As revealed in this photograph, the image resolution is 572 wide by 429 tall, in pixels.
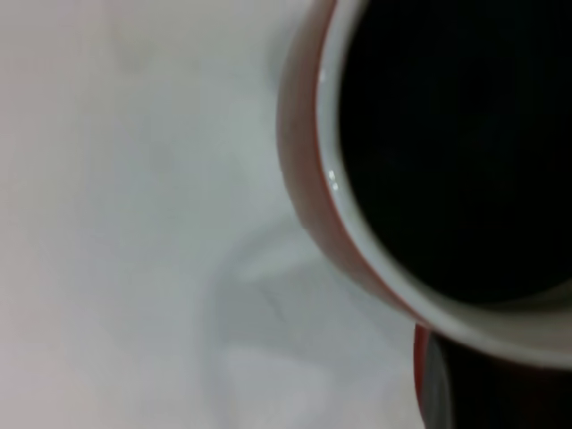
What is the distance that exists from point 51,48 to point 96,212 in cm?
5.5

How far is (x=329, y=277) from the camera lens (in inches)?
7.63

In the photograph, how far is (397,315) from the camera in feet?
0.644

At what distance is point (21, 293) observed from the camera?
0.193 meters

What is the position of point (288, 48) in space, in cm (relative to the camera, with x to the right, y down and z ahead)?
(0.2, -5.6, 18.0)

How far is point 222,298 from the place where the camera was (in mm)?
195

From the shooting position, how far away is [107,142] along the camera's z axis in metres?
0.184

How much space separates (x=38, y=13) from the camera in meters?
0.176

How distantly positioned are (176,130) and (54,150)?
0.136 ft

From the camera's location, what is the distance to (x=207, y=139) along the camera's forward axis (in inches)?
7.27

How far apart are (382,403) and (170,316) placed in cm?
8.4

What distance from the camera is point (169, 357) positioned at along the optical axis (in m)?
0.198

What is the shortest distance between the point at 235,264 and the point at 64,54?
0.294 feet

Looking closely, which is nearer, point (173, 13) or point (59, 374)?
point (173, 13)

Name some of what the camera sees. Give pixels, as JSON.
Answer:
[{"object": "coffee", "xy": [456, 144]}]

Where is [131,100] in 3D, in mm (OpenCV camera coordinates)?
(-50, -40, 182)

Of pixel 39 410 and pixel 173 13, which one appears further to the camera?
pixel 39 410
